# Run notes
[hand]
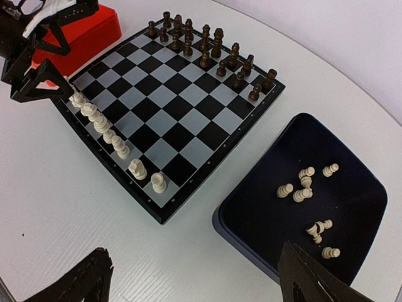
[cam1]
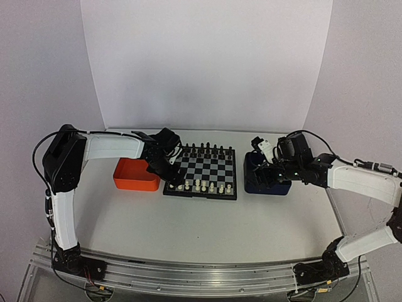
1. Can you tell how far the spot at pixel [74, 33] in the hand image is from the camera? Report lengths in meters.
0.303 meters
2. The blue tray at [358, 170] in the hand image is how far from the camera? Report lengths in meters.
0.238 meters
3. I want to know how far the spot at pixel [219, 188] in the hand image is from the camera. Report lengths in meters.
0.270 meters
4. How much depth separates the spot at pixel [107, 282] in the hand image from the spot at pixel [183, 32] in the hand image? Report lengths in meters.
0.280 meters
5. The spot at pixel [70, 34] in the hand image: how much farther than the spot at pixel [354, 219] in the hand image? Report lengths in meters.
0.053 meters
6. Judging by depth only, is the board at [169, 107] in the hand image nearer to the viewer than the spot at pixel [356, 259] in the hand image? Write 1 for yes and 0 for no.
0
